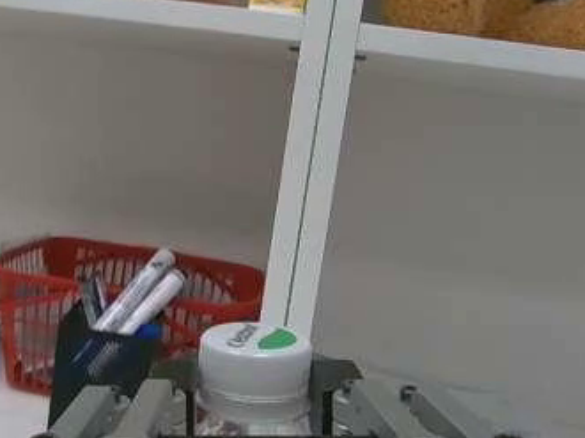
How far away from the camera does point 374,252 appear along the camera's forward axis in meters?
0.746

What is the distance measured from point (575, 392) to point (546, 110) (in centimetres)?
29.6

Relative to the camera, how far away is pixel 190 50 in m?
0.648

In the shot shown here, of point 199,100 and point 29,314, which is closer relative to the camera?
point 29,314

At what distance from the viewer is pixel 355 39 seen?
48.2 cm

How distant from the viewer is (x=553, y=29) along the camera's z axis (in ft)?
1.760

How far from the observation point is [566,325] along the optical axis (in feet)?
2.459

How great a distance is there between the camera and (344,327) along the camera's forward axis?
75.9 cm

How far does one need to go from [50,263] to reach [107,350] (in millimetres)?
269

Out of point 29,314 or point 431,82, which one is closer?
point 29,314

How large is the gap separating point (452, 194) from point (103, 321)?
0.389 m

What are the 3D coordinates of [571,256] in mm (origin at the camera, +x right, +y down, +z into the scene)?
(283, 38, 740)

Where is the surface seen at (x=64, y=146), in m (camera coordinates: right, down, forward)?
(-0.248, -0.079, 0.736)

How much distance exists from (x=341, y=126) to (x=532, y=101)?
30.8 cm

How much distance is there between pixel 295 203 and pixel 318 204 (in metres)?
0.016

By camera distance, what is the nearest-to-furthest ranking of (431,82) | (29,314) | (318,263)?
(318,263), (29,314), (431,82)

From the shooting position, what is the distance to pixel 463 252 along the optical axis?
0.743 m

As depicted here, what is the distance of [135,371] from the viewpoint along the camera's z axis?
48.8 centimetres

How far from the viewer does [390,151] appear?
73.0 centimetres

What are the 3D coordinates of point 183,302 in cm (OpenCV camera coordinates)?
(-9.0, 6.9, 56.6)

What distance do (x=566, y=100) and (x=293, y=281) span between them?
1.116ft

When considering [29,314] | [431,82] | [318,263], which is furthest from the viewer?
[431,82]
